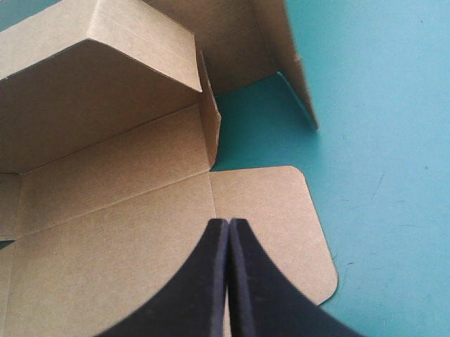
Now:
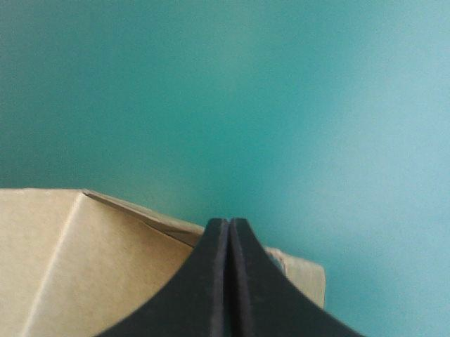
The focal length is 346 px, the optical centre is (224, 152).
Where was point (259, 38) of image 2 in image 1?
out of view
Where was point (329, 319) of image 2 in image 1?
on the gripper
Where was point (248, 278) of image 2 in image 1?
on the gripper
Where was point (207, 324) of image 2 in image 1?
on the gripper
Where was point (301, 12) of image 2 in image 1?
out of view
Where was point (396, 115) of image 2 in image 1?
out of view
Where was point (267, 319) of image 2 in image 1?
on the gripper
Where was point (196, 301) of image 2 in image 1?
on the gripper
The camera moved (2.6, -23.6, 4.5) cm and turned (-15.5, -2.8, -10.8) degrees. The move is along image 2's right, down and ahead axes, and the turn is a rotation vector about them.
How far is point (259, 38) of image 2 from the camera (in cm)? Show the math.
Same point in image 1: out of view, so can't triangulate
Estimated depth ≈ 38.2 cm
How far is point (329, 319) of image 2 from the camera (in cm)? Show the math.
Same point in image 1: it moves with the camera, so can't triangulate
Estimated depth ≈ 6.6 cm
